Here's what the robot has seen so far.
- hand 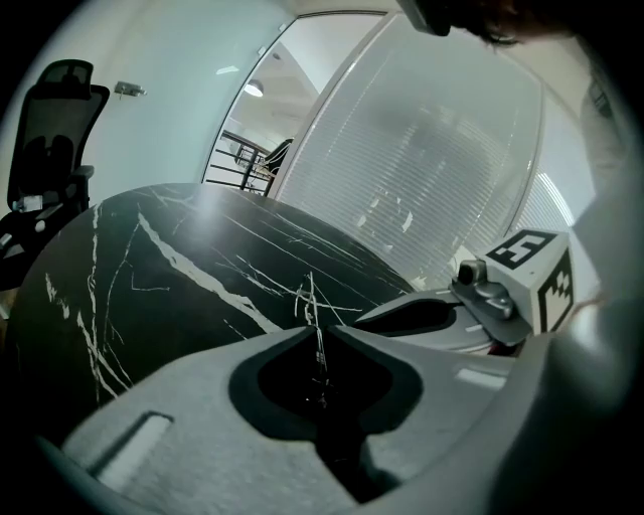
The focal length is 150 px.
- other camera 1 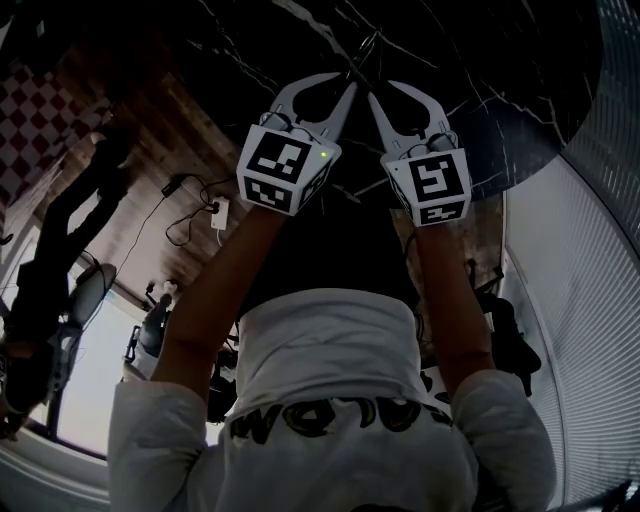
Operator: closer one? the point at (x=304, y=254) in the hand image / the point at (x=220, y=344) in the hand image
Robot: Going with the point at (x=220, y=344) in the hand image.
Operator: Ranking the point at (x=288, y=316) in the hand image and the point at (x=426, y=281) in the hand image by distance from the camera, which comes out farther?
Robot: Farther: the point at (x=426, y=281) in the hand image
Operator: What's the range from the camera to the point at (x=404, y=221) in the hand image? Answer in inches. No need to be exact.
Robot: Roughly 24 inches.
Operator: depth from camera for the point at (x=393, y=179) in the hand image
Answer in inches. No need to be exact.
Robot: Looks like 23 inches.
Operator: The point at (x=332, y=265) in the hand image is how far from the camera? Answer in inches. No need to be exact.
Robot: Maybe 13 inches.
